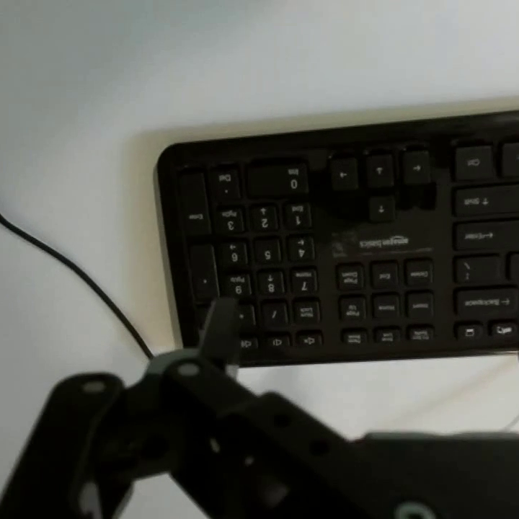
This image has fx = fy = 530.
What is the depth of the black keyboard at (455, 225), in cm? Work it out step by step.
Actual size ≈ 13.3 cm
Edge pixels: (445, 118), (467, 354)
Apparent size = √((467 − 445)² + (354 − 118)²) = 237 px
Depth = focal length × actual size ÷ apparent size = 530 × 13.3 ÷ 237 = 29.7 cm
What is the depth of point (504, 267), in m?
0.291
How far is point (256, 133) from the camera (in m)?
0.295
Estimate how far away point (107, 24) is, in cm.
28.1
